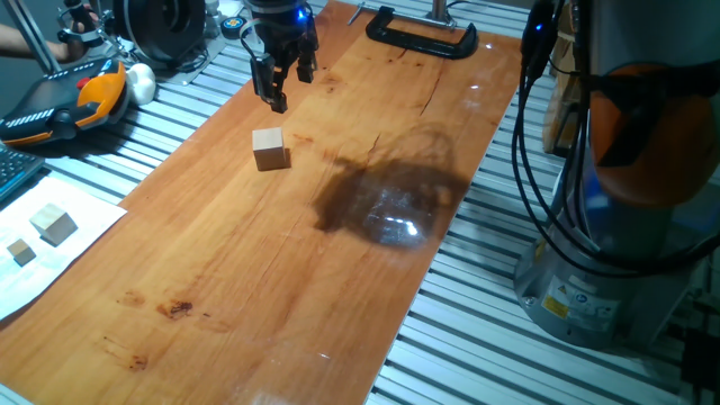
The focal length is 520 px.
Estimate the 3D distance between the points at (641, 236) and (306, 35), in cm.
56.2
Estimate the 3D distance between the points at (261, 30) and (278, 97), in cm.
10.3
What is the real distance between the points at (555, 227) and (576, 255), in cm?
4.9
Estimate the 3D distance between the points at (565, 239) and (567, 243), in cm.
0.7
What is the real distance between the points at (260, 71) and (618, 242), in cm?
53.1
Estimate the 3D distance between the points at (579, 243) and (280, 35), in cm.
49.2
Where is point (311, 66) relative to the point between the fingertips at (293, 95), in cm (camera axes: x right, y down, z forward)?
2.9, -4.6, 0.2
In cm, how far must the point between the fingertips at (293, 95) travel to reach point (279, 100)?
5.5
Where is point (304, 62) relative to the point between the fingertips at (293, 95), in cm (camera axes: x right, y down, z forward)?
1.9, -5.3, -0.2
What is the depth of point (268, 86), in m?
0.751
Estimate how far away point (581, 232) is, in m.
0.672
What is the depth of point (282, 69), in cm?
76.6
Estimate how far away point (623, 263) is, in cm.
65.1
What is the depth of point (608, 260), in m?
0.655
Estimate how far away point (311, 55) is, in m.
0.832
